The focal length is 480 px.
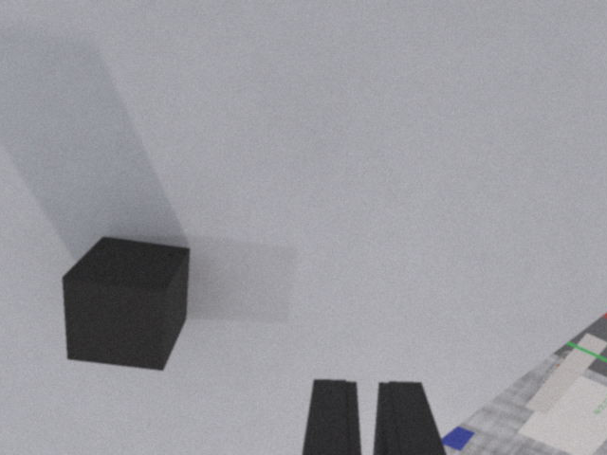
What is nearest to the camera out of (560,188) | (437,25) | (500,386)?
(437,25)

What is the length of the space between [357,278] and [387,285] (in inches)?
0.63

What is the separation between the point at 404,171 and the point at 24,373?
228 millimetres

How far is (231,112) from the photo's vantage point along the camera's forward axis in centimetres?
20.9

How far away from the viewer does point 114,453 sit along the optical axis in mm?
290

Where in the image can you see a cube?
(126, 303)

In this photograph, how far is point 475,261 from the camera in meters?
0.233

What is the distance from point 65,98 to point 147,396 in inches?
6.39

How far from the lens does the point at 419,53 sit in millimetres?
197

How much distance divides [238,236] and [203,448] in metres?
0.140

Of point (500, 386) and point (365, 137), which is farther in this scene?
point (500, 386)

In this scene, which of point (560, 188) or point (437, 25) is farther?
point (560, 188)

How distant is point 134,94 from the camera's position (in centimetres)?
20.8

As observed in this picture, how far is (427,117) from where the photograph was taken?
20.7cm

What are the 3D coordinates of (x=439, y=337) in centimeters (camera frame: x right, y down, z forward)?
(7.2, 5.8, 25.1)

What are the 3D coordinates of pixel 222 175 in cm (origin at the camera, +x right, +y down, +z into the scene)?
(-3.6, -2.3, 22.0)

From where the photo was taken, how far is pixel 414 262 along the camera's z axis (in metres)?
0.234

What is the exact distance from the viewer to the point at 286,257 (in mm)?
236
